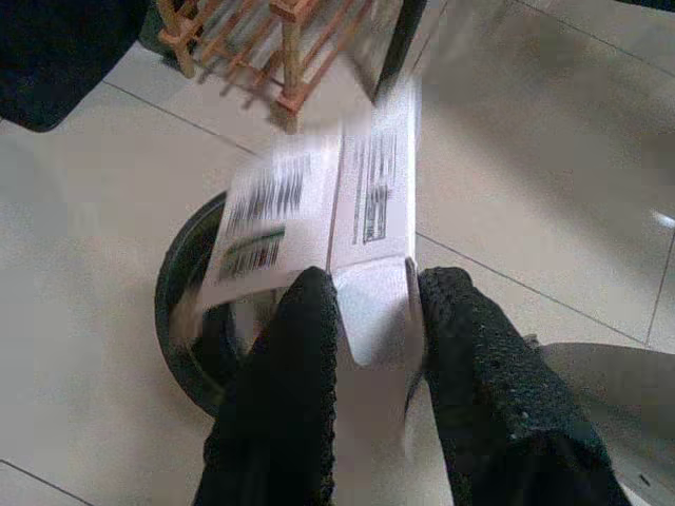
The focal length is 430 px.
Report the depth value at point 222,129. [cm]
Somewhere near 67.2cm.

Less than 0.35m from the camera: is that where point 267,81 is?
no

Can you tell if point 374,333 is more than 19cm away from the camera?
no

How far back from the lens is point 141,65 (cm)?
Close to 68.0cm.

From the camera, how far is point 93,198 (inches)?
Roughly 24.5in.

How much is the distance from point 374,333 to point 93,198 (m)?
It comes to 0.645m.

